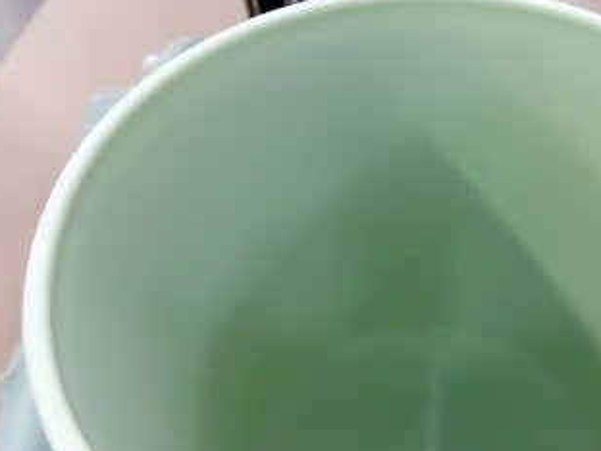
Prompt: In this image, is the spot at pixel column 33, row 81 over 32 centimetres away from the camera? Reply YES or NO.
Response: YES

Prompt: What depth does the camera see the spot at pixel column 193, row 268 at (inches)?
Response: 4.7

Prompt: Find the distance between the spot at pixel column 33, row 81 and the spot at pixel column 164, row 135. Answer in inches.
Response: 14.3

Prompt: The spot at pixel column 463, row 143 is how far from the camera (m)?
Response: 0.123

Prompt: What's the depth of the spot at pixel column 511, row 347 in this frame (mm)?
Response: 147

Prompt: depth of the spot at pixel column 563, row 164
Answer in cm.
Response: 11.6

